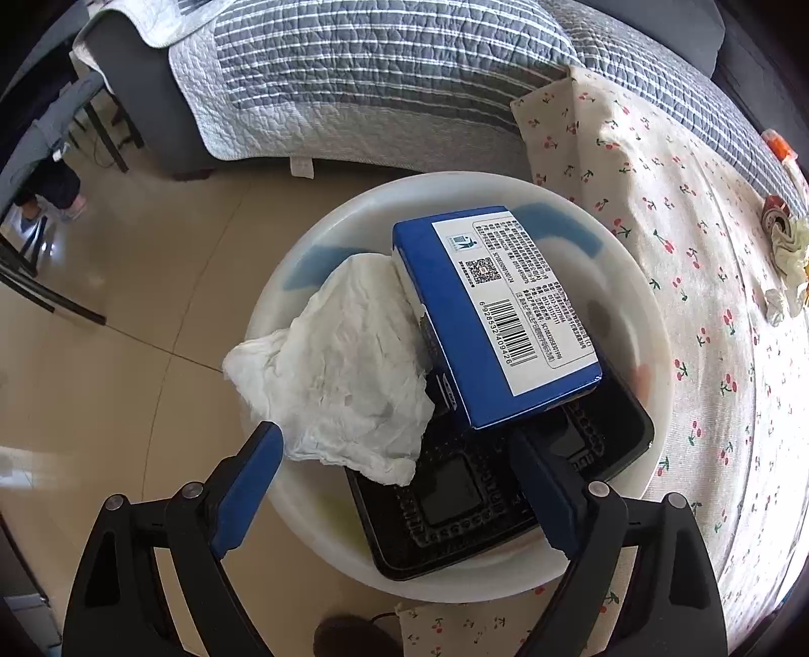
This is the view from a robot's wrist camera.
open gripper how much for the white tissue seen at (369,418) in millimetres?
64 millimetres

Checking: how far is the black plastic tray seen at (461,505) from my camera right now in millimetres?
95 millimetres

